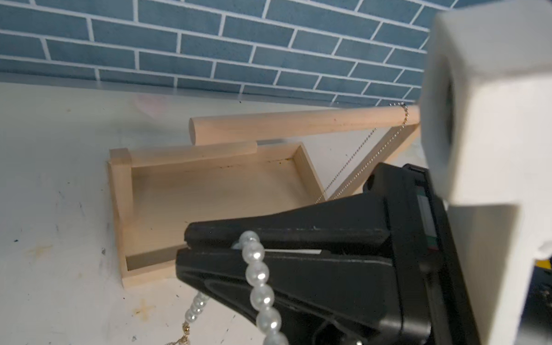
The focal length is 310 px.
[request] The surface at column 41, row 50 is how far from the camera?
[reply] Maybe 0.437m.
[request] What's the range from the camera to the surface at column 27, row 78?
[reply] I'd say 0.459m.
[request] How far are the surface at column 51, row 37 and the surface at column 27, row 78 from each other?
[reply] 0.078m
[request] Estimate the camera's range to the surface at column 63, row 316.
[reply] Depth: 0.327m.
[request] Is the surface at column 360, row 11 more remote from the camera than the surface at column 51, row 37? Write 1 for yes and 0 for no.
[reply] 1
[request] Does the surface at column 460, row 199 or the surface at column 39, row 66 sit farther from the camera?
[reply] Looks like the surface at column 39, row 66.
